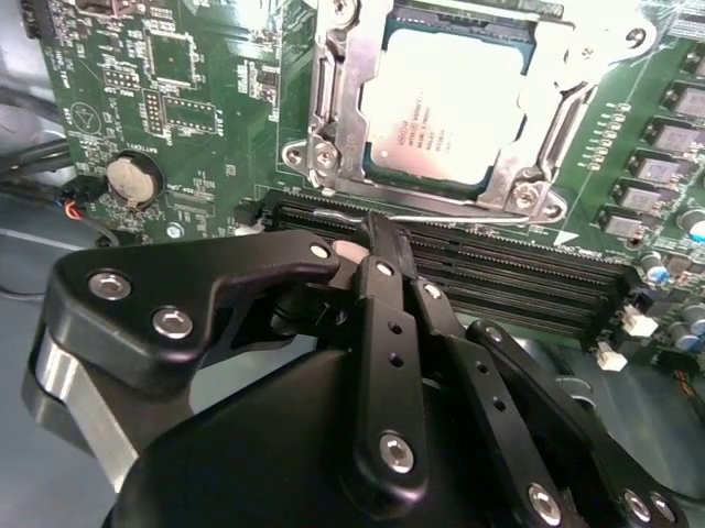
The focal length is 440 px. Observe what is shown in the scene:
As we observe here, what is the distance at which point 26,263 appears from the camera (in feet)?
0.64

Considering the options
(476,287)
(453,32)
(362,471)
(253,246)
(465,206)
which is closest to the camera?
(362,471)

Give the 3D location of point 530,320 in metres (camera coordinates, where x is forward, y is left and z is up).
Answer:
(0.186, -0.077, -0.025)

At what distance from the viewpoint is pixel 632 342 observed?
16.3cm

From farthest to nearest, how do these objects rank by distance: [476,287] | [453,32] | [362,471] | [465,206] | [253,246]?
1. [476,287]
2. [465,206]
3. [453,32]
4. [253,246]
5. [362,471]

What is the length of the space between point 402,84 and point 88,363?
0.367ft

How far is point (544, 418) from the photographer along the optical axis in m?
0.10

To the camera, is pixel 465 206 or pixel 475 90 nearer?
pixel 475 90

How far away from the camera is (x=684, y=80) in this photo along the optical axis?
124 mm

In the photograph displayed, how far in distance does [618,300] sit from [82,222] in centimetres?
24.3

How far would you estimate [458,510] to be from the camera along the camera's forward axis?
0.217 feet

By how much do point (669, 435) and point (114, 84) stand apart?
0.25 meters

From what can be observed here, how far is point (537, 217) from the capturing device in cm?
15.7

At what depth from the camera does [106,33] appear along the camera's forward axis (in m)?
0.15

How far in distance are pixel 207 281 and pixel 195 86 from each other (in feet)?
0.34

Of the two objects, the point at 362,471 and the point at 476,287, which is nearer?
the point at 362,471

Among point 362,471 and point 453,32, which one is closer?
point 362,471

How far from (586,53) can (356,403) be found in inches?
4.59

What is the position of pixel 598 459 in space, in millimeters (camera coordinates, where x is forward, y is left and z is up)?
(86, -49, -39)

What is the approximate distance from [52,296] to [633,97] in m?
0.16

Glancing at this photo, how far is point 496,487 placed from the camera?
68 mm

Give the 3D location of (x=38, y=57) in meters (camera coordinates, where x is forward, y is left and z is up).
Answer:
(0.175, 0.127, 0.083)

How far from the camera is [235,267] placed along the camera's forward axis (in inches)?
3.54
